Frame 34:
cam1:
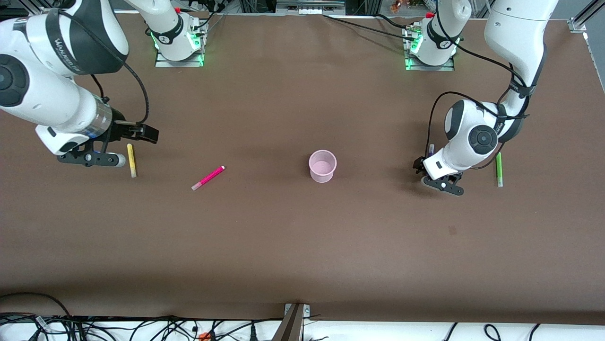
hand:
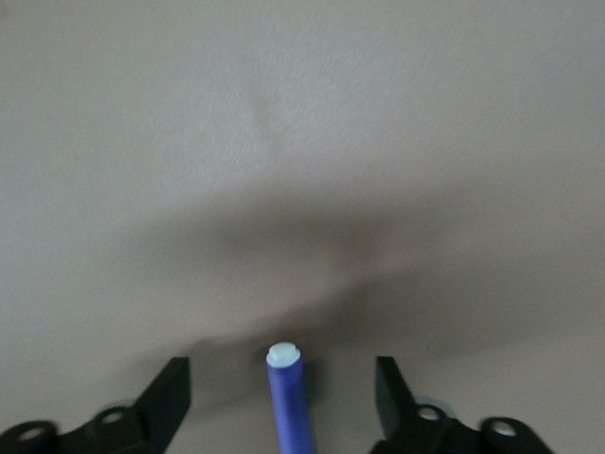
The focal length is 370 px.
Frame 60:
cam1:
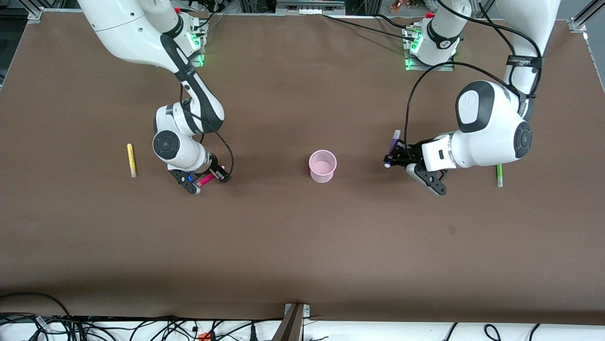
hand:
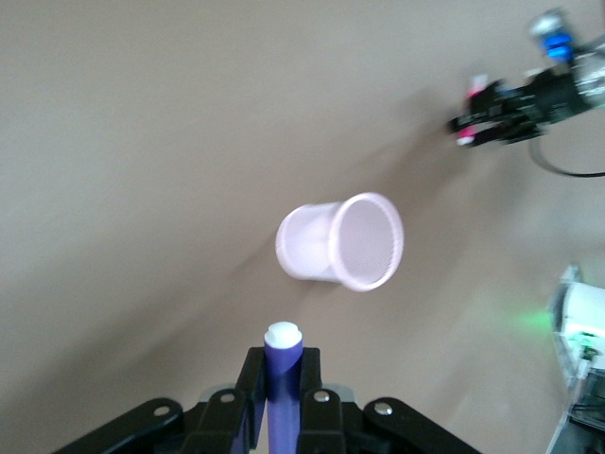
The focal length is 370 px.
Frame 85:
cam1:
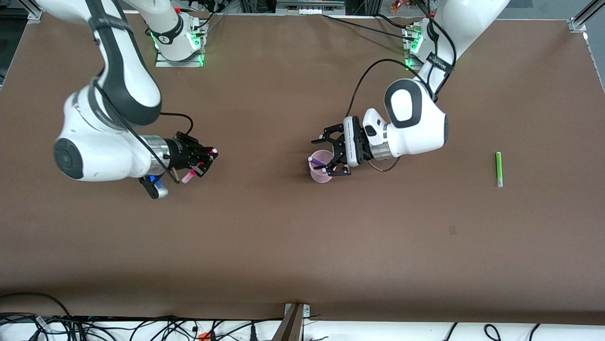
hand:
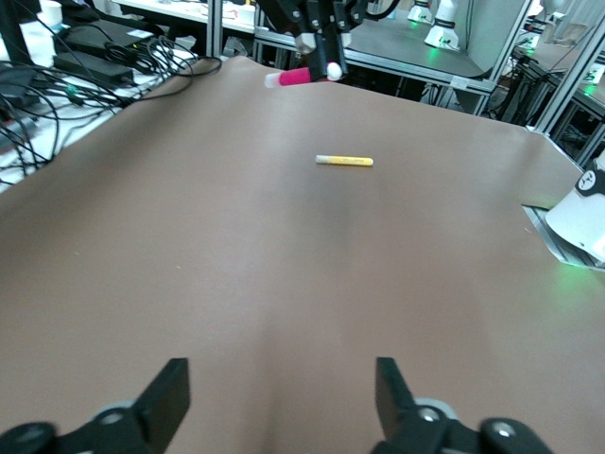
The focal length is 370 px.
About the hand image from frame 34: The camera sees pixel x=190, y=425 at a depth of 17 centimeters.
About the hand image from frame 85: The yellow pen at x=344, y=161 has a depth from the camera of 76 centimeters.
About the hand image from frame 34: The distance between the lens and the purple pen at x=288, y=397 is 15 centimeters.
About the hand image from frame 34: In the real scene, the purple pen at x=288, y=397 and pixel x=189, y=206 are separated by 9 centimeters, point to point.
